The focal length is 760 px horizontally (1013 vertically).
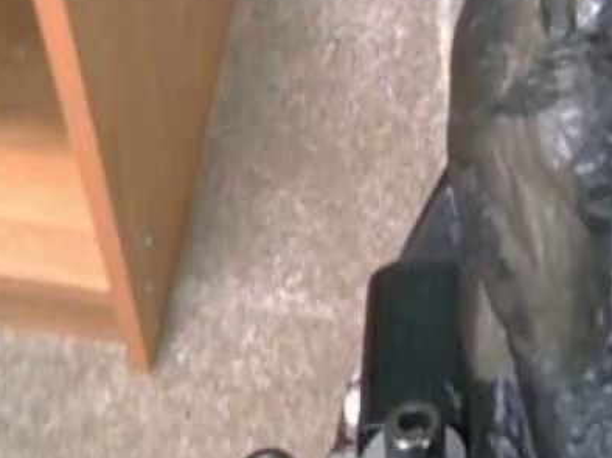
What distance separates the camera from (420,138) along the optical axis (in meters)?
0.61

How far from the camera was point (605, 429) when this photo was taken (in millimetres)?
89

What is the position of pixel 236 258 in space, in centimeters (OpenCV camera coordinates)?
(-4.7, 1.6, 54.6)

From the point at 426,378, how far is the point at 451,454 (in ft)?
0.04

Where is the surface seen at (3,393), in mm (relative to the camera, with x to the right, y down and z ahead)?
(-189, 79, 508)

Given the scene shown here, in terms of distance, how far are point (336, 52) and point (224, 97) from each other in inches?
4.10

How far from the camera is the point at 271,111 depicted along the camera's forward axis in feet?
2.01

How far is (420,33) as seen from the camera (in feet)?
2.21

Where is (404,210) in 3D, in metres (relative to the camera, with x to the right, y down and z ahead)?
(0.077, -0.010, 0.578)

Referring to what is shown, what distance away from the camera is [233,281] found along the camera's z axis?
21.16 inches

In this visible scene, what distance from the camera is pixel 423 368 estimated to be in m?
0.11

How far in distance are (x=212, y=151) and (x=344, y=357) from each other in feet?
0.55

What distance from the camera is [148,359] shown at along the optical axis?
0.50 m

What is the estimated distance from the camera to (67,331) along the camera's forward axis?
1.709 feet

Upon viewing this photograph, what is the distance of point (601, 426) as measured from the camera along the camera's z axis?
89 mm
